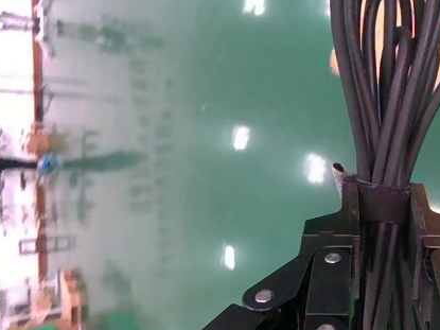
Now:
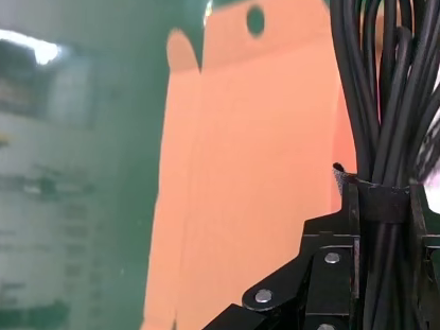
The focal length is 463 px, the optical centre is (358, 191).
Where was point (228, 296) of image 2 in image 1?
hidden
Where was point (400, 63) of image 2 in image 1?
moved
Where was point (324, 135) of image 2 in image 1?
out of view
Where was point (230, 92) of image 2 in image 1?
out of view
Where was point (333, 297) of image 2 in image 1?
on the gripper
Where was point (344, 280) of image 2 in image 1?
on the gripper
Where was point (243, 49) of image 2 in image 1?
out of view
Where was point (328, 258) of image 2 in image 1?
on the gripper
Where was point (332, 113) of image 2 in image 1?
out of view
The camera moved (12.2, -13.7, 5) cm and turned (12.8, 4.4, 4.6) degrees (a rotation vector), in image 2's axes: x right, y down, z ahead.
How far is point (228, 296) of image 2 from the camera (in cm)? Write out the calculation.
In image 1: hidden, so can't triangulate
Estimated depth ≈ 36.9 cm
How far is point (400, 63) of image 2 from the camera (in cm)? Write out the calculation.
In image 1: it moved, so can't triangulate
Estimated depth ≈ 15.0 cm
